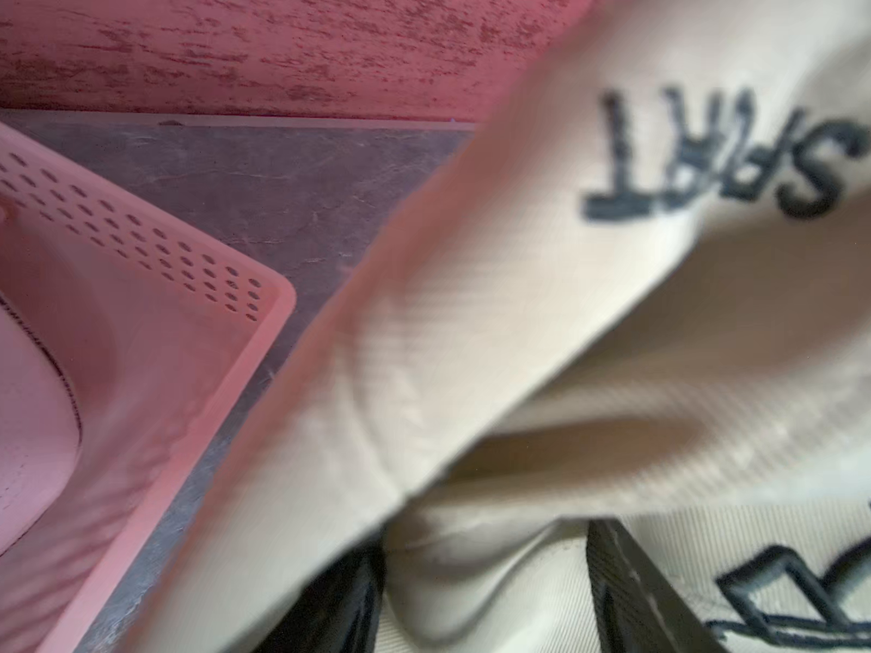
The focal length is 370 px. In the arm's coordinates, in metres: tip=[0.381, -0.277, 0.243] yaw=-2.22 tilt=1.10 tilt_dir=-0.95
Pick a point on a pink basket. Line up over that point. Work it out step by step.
Pink basket: at (156, 314)
Spot straight below the gripper: (328, 551)
Gap right in the image ≈ -0.149 m
Gap up in the image ≈ 0.138 m
Image right, in the arm's axes = (cos(yaw), sin(yaw)) = (cos(-2.22), sin(-2.22)) = (-0.605, -0.797)
Image up, in the arm's axes = (-sin(yaw), cos(yaw)) = (0.797, -0.605)
Move = gap right × image right + gap up × image up = -0.149 × (-0.605, -0.797) + 0.138 × (0.797, -0.605) = (0.200, 0.035) m
Target = tip + move = (0.381, -0.277) + (0.200, 0.035) = (0.581, -0.242) m
Length of the move = √(0.200² + 0.035²) = 0.203 m
Lined up before moving (within 0.02 m)? 0.203 ≥ 0.02, so no
